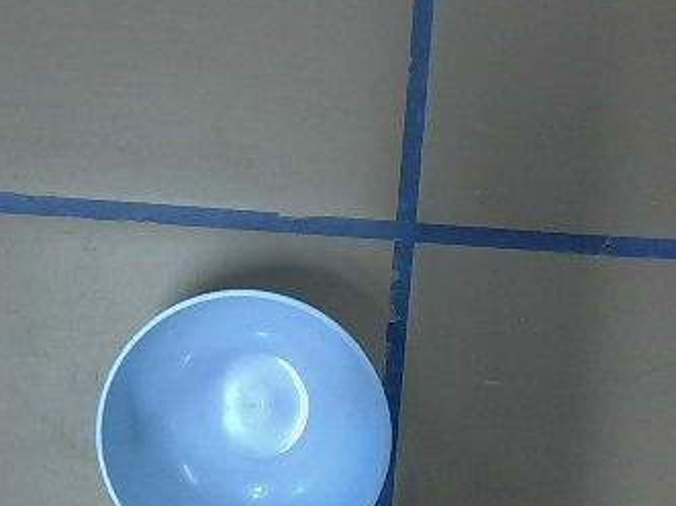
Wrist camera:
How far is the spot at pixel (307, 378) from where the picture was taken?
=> 474 millimeters
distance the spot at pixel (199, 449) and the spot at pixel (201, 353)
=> 51 millimeters
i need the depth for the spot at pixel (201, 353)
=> 468 millimeters
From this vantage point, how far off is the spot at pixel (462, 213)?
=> 475 millimeters
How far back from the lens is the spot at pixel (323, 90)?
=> 469 millimeters
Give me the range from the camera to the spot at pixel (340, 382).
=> 462 millimeters
